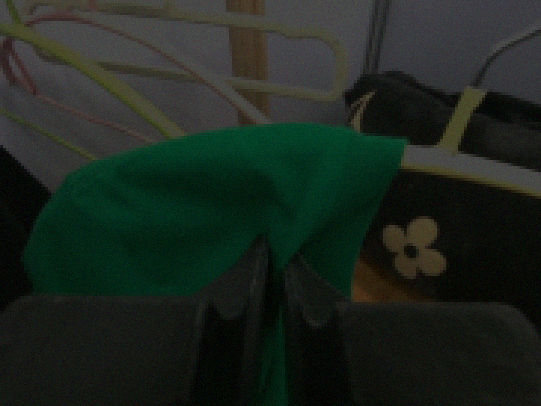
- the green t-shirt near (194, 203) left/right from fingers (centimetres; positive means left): 3
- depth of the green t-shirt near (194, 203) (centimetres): 14
